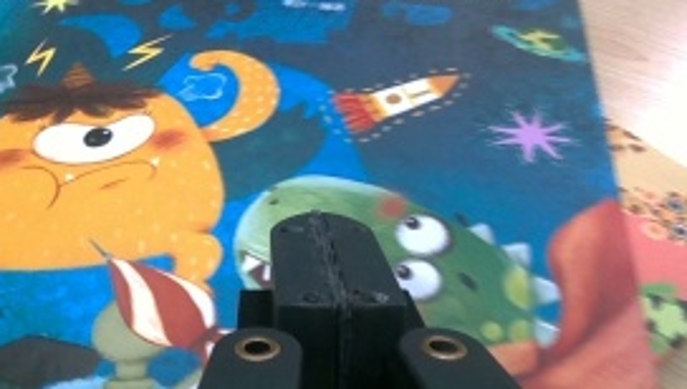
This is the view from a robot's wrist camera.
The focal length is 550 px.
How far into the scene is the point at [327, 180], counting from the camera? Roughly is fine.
I'd say 15 centimeters.
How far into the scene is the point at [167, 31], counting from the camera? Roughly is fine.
I'd say 19 centimeters.
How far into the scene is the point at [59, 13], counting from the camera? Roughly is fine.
I'd say 20 centimeters.
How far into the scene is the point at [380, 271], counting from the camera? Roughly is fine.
I'd say 8 centimeters.
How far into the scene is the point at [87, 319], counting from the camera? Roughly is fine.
I'd say 12 centimeters.
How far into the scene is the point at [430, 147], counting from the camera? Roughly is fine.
I'd say 16 centimeters.
